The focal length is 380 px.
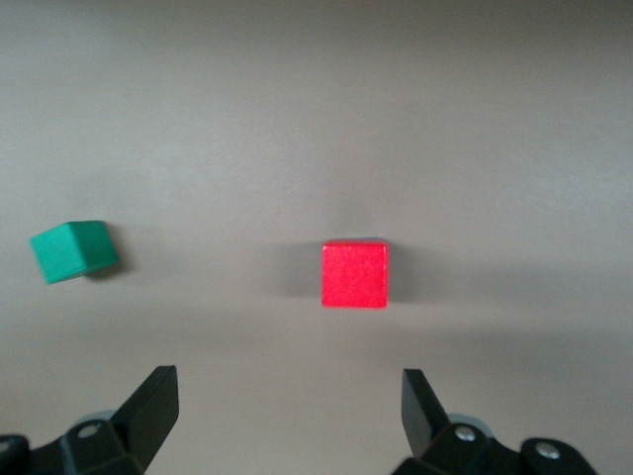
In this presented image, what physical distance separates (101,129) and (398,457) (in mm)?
470

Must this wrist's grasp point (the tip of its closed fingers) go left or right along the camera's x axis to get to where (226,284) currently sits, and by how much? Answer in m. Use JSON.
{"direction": "left", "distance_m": 0.088}

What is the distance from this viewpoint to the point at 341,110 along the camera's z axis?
0.377 m

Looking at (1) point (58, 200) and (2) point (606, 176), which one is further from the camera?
(1) point (58, 200)

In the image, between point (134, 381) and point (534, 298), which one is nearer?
point (534, 298)

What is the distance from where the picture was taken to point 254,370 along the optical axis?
409 mm

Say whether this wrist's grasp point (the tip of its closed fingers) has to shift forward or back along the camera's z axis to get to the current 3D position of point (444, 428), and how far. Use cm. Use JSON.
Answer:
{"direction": "back", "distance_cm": 5.5}

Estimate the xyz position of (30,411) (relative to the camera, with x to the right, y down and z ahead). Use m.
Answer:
(-0.339, 0.202, 0.446)

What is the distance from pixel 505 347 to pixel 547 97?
9.54 inches

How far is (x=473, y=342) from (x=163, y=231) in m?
0.340

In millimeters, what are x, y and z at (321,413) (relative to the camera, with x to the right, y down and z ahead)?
(3, 184, 404)

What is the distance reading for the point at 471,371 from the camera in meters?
0.382

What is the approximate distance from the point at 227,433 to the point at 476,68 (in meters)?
0.454

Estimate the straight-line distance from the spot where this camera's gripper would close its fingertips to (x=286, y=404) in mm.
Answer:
271

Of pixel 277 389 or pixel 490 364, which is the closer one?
pixel 490 364

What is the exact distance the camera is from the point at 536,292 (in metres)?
0.368

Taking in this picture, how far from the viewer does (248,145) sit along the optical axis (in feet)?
1.281

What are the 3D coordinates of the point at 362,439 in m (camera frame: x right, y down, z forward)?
(0.046, 0.211, 0.400)

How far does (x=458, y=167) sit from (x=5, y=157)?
1.604ft

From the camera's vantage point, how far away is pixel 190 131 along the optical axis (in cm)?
39.7

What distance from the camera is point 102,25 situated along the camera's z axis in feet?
1.309

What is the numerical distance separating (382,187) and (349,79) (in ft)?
0.361

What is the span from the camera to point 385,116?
372mm

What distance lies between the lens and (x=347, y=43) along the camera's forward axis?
371 mm

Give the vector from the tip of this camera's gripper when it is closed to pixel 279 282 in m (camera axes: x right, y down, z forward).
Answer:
(-0.030, -0.015, 0.234)
